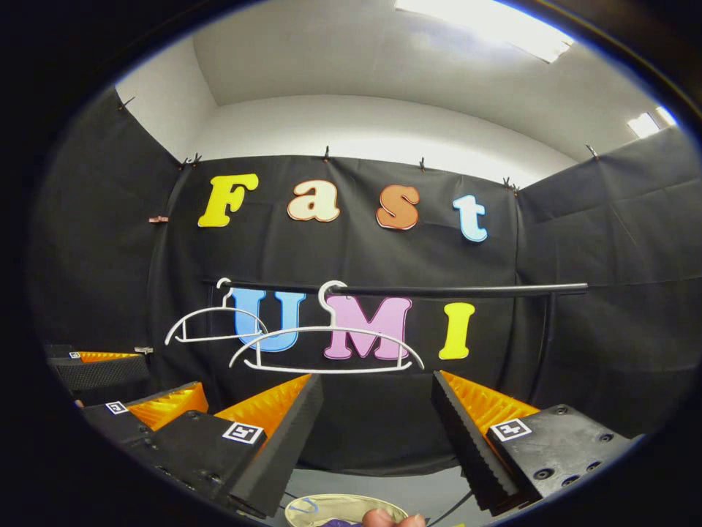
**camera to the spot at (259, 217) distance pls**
38.5 in

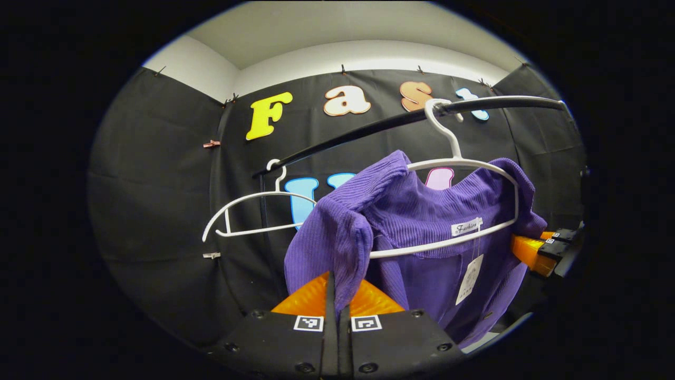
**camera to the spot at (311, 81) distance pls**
32.0 in

